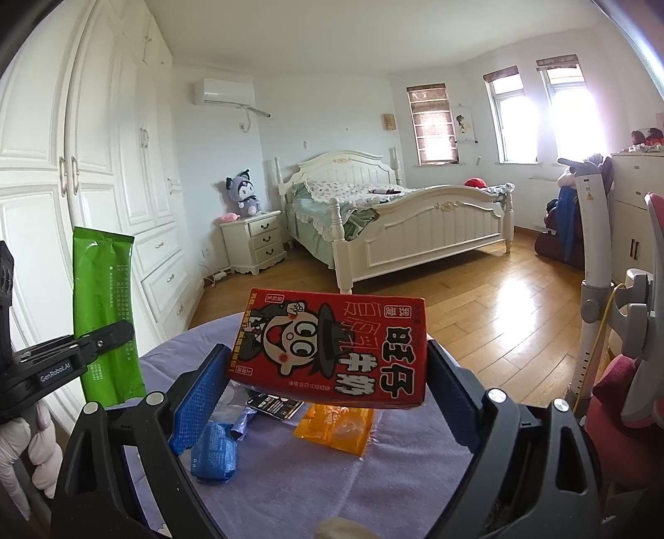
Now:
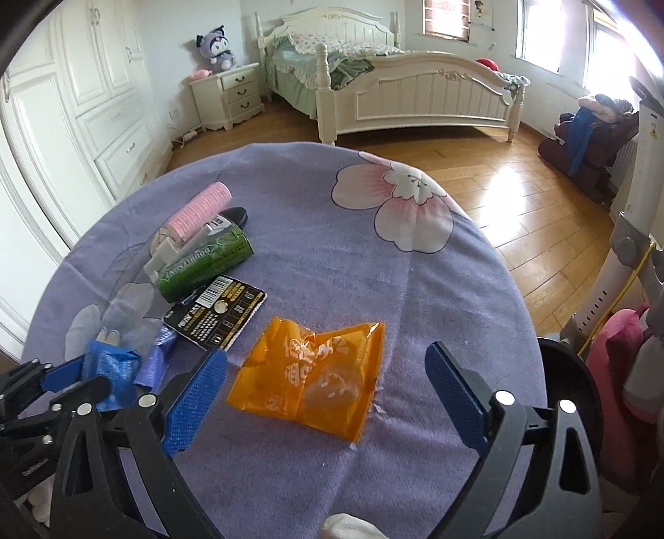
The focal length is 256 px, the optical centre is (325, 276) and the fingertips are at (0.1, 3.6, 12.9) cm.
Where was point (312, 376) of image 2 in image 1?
[338, 422]
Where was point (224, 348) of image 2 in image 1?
[288, 416]
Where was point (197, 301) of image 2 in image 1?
[268, 395]
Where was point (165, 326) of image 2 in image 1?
[248, 406]
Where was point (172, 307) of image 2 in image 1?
[252, 398]
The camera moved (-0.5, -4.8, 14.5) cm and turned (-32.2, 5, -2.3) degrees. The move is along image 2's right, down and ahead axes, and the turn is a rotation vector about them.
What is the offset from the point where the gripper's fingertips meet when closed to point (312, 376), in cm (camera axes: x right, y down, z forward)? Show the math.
Match in image 1: (338, 422)
Lens distortion: too large to triangulate
Depth ≈ 12.2 cm
Right of the camera ≈ -0.6 cm
Down from the camera ≈ 5.0 cm
Offset = (right, down, depth) - fingertips = (-0.6, 5.0, 12.2) - (0.1, 3.6, 12.9) = (-0.7, 1.4, -0.7) cm
Is that point where the fingertips would close? maybe
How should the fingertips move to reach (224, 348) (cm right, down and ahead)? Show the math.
Match in image 1: (288, 416)
Lens distortion: too large to triangulate
Depth ≈ 14.6 cm
Right of the camera ≈ -6.3 cm
Down from the camera ≈ 4.4 cm
Offset = (right, down, depth) - fingertips = (-6.3, 4.4, 14.6) - (0.1, 3.6, 12.9) = (-6.4, 0.8, 1.7) cm
Is that point where the fingertips would close? no
